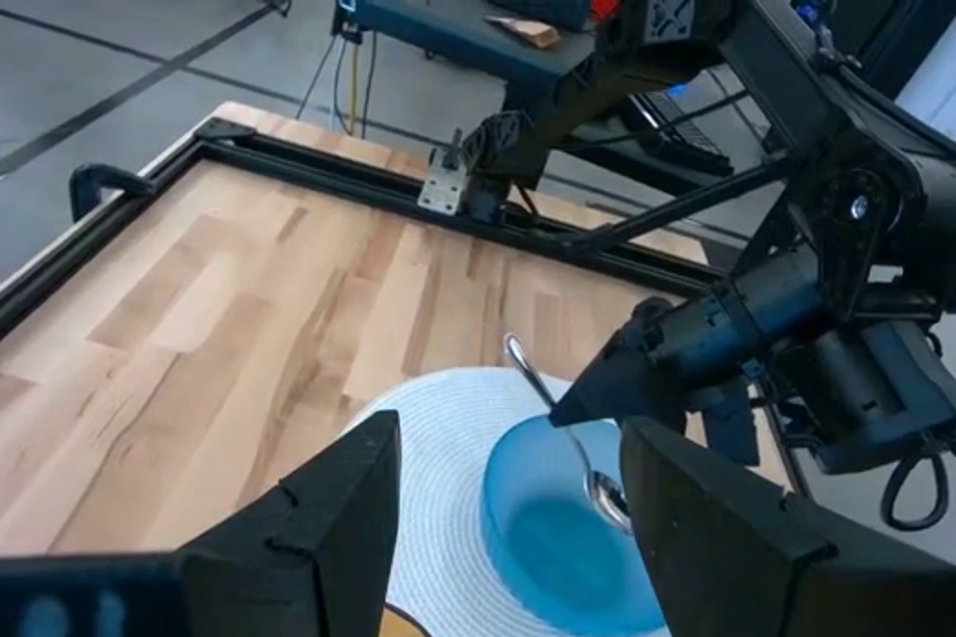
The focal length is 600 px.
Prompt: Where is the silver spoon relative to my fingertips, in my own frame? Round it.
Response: Right: 4 inches, down: 8 inches and forward: 11 inches

